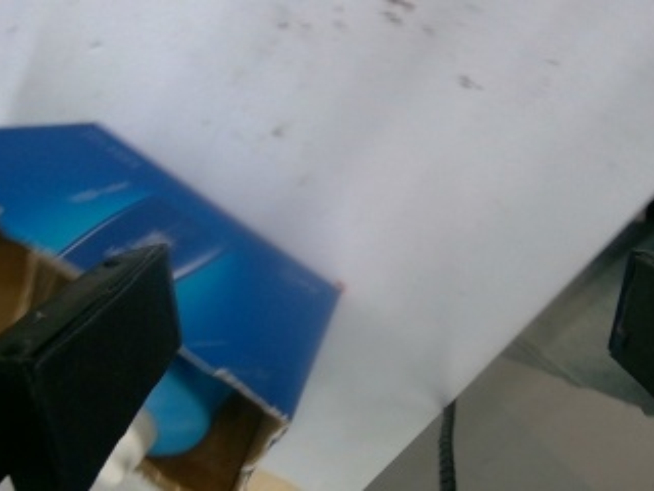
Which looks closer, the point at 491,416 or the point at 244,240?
the point at 244,240

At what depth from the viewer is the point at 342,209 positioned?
0.357 metres

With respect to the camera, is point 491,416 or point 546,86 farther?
point 491,416

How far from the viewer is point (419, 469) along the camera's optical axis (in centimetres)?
128.3

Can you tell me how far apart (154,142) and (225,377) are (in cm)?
22.2

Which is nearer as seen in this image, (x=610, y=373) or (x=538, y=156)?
(x=538, y=156)

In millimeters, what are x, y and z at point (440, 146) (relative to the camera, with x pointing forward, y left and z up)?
(327, -85, 74)

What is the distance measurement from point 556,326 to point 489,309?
0.544ft

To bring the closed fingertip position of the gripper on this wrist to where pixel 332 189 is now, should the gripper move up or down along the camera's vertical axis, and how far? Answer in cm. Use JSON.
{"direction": "up", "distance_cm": 5.2}

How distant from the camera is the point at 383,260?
14.36 inches

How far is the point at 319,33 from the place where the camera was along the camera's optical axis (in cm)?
31.7

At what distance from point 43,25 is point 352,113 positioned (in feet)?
0.814

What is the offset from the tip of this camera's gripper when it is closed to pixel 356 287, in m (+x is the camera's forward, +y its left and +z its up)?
(0.264, -0.010, -0.028)

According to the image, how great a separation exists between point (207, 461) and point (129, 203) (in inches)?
6.89

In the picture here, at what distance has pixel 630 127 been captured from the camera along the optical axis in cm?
30.1

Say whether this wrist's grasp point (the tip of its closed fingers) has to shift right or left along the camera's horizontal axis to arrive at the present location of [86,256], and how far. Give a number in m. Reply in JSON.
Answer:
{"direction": "left", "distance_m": 0.141}

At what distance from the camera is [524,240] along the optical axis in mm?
339

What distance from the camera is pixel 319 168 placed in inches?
13.75

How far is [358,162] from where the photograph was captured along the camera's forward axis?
34.2 centimetres

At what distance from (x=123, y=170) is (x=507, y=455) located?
1287mm

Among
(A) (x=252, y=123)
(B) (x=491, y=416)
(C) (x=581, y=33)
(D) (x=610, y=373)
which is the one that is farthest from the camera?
(B) (x=491, y=416)

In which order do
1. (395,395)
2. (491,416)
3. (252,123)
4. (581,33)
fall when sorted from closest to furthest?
(581,33)
(252,123)
(395,395)
(491,416)

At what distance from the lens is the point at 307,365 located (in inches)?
10.82

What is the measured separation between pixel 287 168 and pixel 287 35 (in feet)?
0.316

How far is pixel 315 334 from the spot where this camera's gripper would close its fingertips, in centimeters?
20.0

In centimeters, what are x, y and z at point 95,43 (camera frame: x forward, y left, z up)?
(34.9, 17.8, 15.5)

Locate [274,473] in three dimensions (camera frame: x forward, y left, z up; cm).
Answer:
(46.3, 5.4, -23.7)
